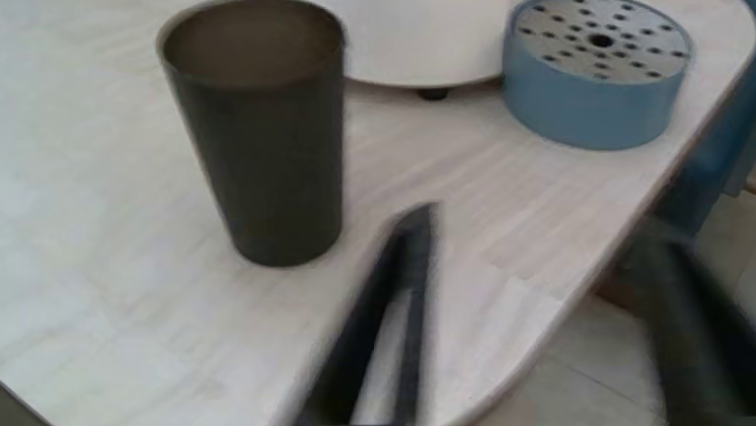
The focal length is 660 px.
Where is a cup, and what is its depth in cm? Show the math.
Pixel: (258, 129)
Edges: (197, 154), (344, 101)
Size in pixels = sqrt((344 - 197)^2 + (154 - 101)^2) = 156 px
Physical size: about 7.2 cm
Depth = focal length * physical size / size in pixels = 660 * 7.2 / 156 = 30.5 cm
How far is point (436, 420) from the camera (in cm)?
29.9
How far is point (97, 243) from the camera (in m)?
0.365
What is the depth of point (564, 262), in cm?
37.5
